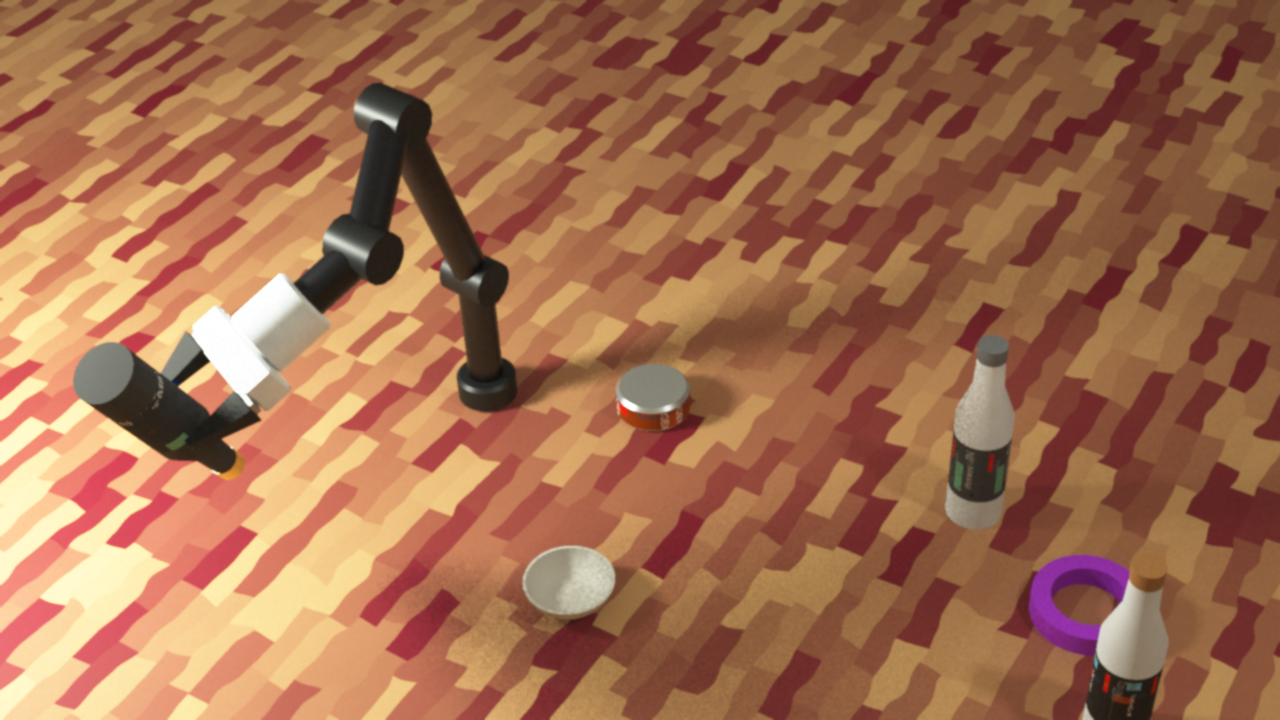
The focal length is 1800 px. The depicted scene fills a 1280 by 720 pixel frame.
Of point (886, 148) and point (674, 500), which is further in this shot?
point (886, 148)

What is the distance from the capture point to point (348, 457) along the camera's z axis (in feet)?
6.651

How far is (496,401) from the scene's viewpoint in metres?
2.065

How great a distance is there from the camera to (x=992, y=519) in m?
1.905

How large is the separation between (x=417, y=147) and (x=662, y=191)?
659 millimetres

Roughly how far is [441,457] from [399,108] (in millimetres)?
451

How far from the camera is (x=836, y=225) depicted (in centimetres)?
232.8

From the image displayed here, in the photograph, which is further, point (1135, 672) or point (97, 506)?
point (97, 506)

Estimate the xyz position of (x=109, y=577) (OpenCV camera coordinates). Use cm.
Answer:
(-56.0, 23.0, 189.9)

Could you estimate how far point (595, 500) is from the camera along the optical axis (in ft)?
6.435

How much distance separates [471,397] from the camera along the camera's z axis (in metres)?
2.063

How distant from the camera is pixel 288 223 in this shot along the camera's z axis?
2.374m

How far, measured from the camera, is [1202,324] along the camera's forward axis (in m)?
2.152

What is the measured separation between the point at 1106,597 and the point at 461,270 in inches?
29.83

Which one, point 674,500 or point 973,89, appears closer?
point 674,500

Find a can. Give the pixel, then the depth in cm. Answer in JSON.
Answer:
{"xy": [653, 397], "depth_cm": 203.4}

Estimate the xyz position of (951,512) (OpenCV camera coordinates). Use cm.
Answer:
(33.2, 16.2, 191.4)

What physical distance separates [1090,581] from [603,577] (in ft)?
1.636
